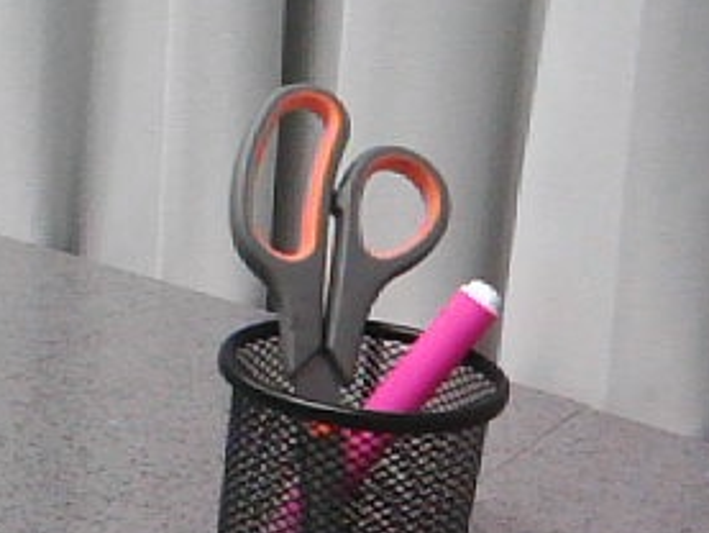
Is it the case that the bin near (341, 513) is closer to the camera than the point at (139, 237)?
Yes
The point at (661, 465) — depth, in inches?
23.3
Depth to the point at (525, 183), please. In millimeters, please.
682
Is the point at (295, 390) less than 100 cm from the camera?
Yes
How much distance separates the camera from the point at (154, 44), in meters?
0.810
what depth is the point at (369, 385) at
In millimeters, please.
424
